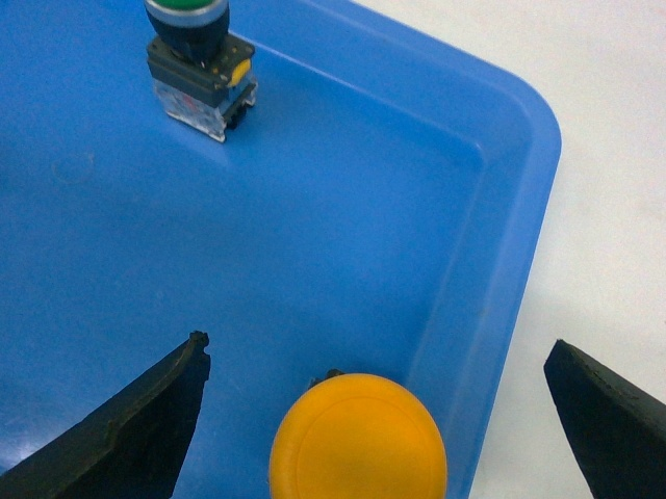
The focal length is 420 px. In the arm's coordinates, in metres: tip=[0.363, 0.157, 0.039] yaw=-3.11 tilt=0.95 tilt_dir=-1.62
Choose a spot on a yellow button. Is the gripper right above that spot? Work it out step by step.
Yellow button: pixel (357, 439)
Where the gripper would land: (345, 388)
Gap right in the picture: about -0.006 m (measured in the arm's xy plane; from this camera angle, the point appears right of the landing spot)
Gap up in the picture: about -0.019 m
Picture right, in the arm's axes = (cos(yaw), sin(yaw)) = (cos(-3.11), sin(-3.11)) = (-1.000, -0.032)
Picture up, in the arm's axes = (-sin(yaw), cos(yaw)) = (0.032, -1.000)
Move = gap right * picture right + gap up * picture up = -0.006 * (-1.000, -0.032) + (-0.019) * (0.032, -1.000) = (0.005, 0.019) m
Goal = tip + move = (0.363, 0.157) + (0.005, 0.019) = (0.368, 0.176) m
Length of the move = sqrt(0.005^2 + 0.019^2) = 0.01965 m
Lined up (within 0.02 m)? 0.01965 < 0.02, so yes
